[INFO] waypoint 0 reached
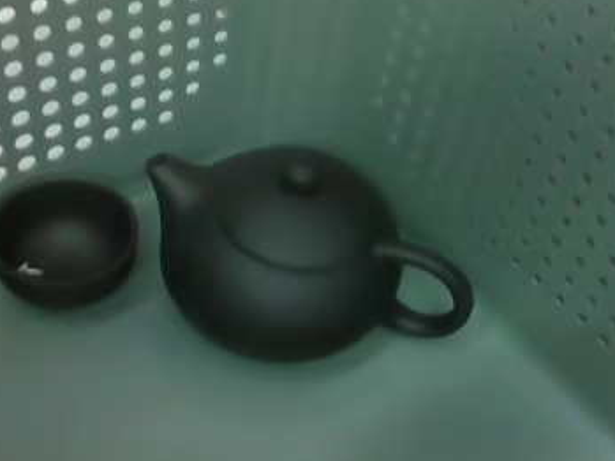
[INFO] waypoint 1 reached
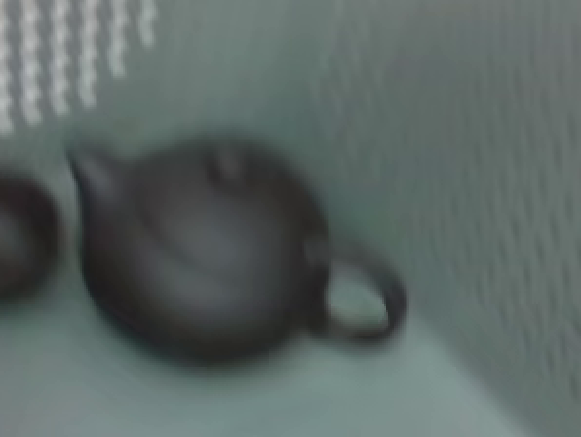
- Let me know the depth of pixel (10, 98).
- 0.386 metres.
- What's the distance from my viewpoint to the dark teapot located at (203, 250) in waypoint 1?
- 0.346 metres.
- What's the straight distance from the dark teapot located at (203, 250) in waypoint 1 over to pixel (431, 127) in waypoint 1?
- 0.078 metres.
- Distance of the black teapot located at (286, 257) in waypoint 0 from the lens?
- 0.331 metres.
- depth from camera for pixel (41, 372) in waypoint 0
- 0.348 metres.
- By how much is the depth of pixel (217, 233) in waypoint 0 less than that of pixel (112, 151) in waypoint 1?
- 0.089 metres.
